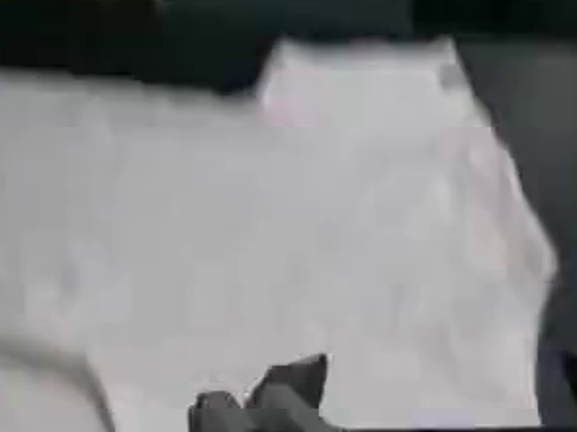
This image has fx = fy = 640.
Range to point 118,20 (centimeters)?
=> 76.9 centimetres.
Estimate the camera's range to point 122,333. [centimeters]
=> 38.0 centimetres.
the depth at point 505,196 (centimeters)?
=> 45.3 centimetres.
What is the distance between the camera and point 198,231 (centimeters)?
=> 44.9 centimetres.
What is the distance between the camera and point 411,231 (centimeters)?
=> 43.1 centimetres.
